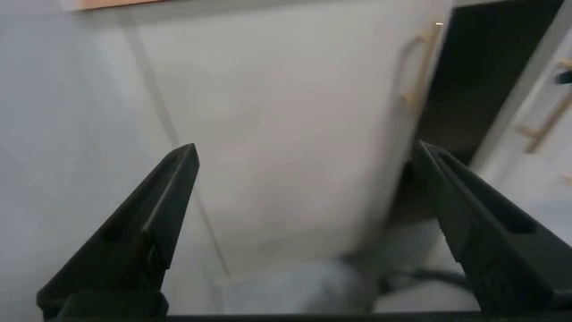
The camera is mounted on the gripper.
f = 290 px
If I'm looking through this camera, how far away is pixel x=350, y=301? The depth is 77.7 centimetres.
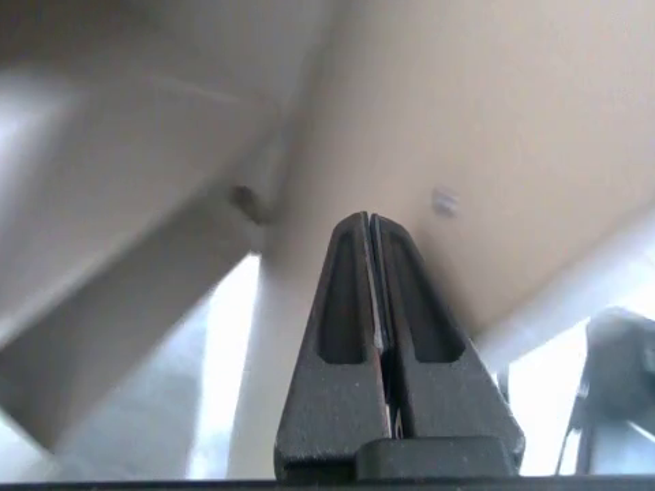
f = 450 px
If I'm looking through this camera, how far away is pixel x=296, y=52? The depth is 43.9 centimetres.
